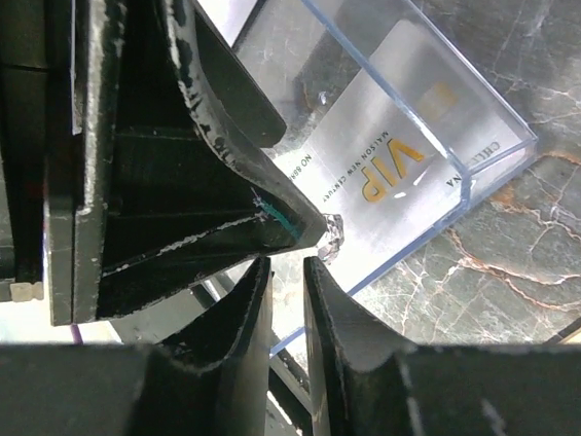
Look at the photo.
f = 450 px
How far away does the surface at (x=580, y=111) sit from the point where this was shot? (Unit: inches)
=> The depth is 4.8in.
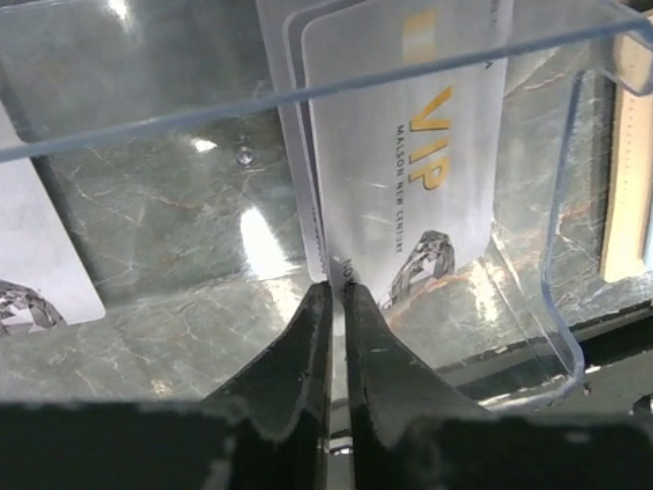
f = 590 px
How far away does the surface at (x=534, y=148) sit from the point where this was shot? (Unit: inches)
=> The depth is 6.7in.
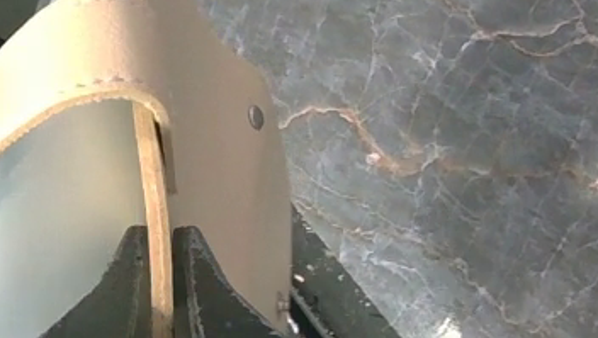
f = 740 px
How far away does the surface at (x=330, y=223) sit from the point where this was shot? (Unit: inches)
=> The depth is 13.2in.
